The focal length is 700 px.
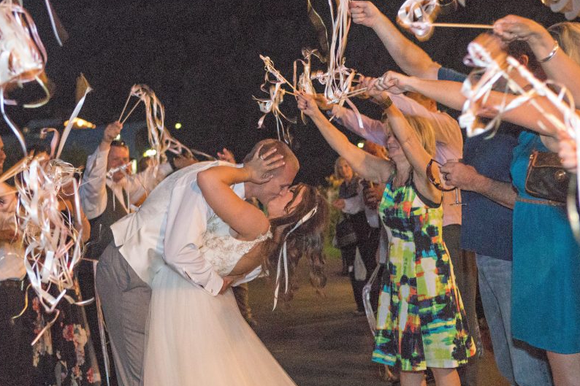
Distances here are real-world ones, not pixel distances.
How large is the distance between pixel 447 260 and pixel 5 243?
9.56 ft

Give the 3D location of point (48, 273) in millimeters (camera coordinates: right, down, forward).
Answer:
(-995, 334, 2867)

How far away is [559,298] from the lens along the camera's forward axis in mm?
3224

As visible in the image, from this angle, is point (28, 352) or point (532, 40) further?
point (28, 352)

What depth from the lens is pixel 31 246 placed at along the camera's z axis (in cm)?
305

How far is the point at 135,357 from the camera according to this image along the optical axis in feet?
13.7

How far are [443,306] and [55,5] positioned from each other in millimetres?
41063

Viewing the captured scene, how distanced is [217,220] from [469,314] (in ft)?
7.89

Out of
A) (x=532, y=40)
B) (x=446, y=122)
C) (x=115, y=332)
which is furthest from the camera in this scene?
(x=446, y=122)

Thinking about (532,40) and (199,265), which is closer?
(532,40)

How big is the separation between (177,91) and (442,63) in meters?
13.7

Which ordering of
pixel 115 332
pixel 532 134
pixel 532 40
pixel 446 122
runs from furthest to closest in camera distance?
pixel 446 122 > pixel 115 332 > pixel 532 134 > pixel 532 40

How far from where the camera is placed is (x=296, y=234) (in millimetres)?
4412

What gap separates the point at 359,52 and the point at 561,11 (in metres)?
12.4

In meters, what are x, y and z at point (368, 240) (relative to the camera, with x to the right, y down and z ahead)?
(0.99, 0.60, 8.90)

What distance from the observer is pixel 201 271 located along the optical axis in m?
3.70

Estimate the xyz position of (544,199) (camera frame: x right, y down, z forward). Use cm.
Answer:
(120, 3, 334)

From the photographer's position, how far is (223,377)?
3612mm

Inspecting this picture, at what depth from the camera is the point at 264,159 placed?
12.9ft

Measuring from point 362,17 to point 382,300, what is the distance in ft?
6.60

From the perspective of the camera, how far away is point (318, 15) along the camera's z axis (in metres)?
3.56

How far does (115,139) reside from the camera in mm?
6049
